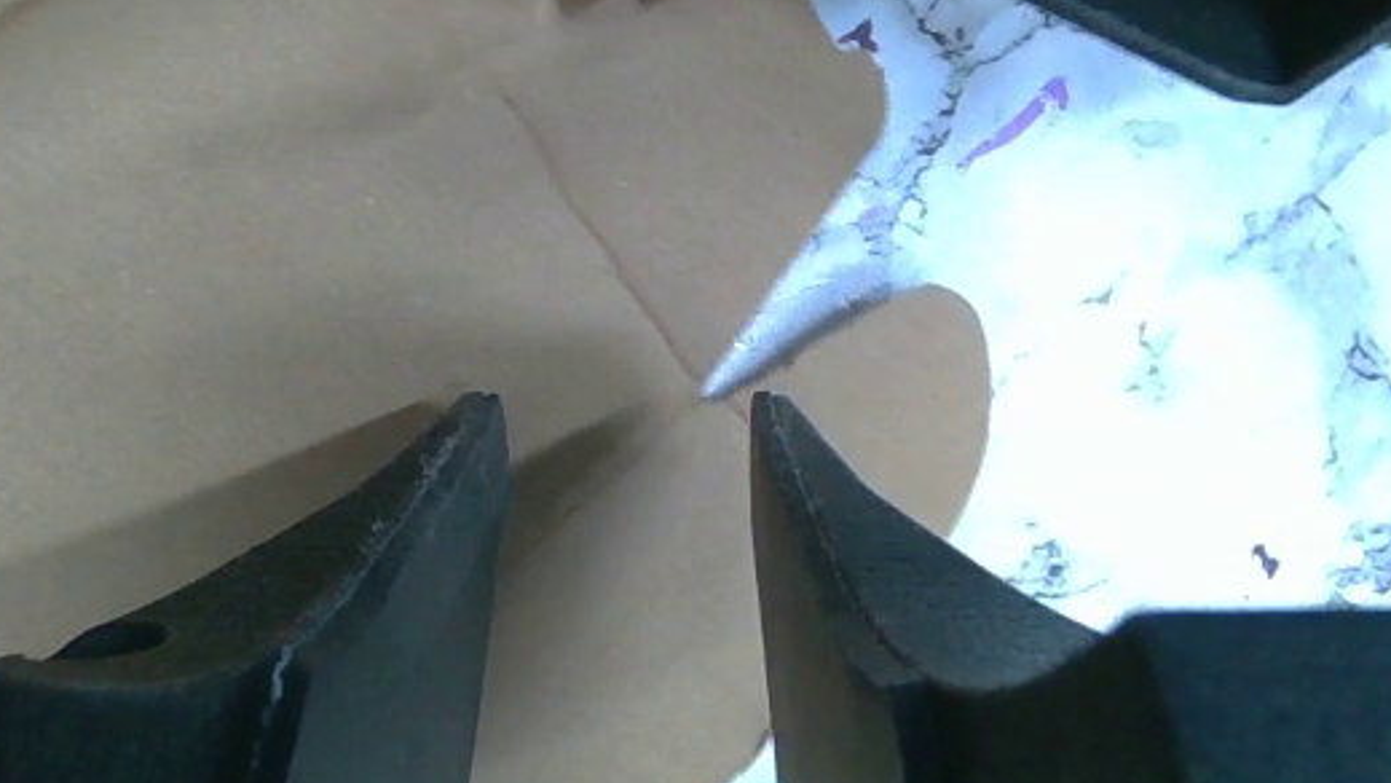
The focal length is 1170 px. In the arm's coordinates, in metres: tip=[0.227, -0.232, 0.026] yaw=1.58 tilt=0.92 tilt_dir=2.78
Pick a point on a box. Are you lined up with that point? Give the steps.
Box: pixel (105, 151)
Where the gripper would land if lowered vertically: (580, 401)
Error right in the image ~ -0.060 m
Error up in the image ~ 0.034 m
Image right, in the arm's axes = (cos(yaw), sin(yaw)) = (cos(1.58), sin(1.58)) = (-0.009, 1.000)
Image up, in the arm's axes = (-sin(yaw), cos(yaw)) = (-1.000, -0.009)
Move = error right * image right + error up * image up = -0.060 * (-0.009, 1.000) + 0.034 * (-1.000, -0.009) = (-0.033, -0.060) m
Target = tip + move = (0.227, -0.232) + (-0.033, -0.060) = (0.194, -0.292) m
Distance to move = sqrt((-0.033)**2 + (-0.060)**2) = 0.068 m
Lined up (within 0.02 m)? 0.068 >= 0.02, so no
